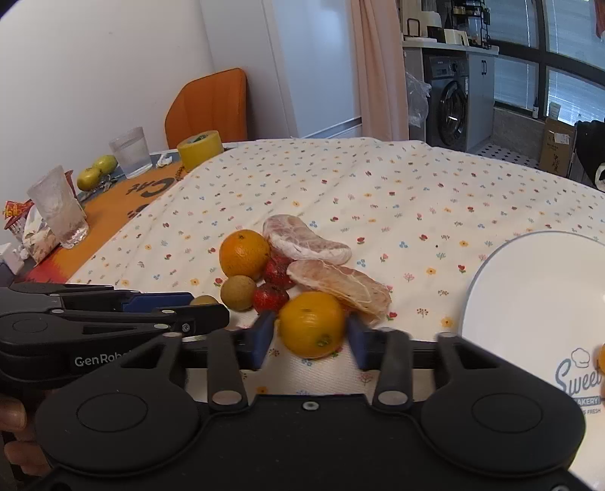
(1) In this picture, how far from the camera is the spot at (472,139)?
A. 33.6 in B. 70.2 in
Solution: B.
(2) Order the spot at (457,207) and the spot at (430,363) by distance to the camera: which is closest?
A. the spot at (430,363) B. the spot at (457,207)
Solution: A.
(3) Is the spot at (513,450) farther from the camera than the spot at (490,150)?
A. Yes B. No
Solution: B.
(4) If you measured straight from the spot at (447,300) to the spot at (490,150) with a ruler, what would you get?
A. 173.8 in B. 96.3 in C. 53.3 in
Solution: B.
